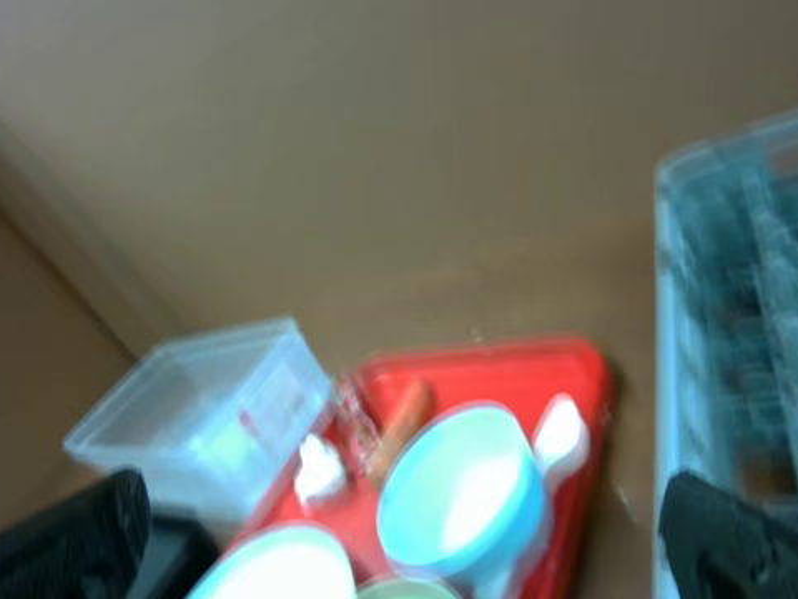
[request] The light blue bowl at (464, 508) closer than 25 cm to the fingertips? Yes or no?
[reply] no
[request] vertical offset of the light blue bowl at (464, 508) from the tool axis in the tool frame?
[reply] 23.1 cm down
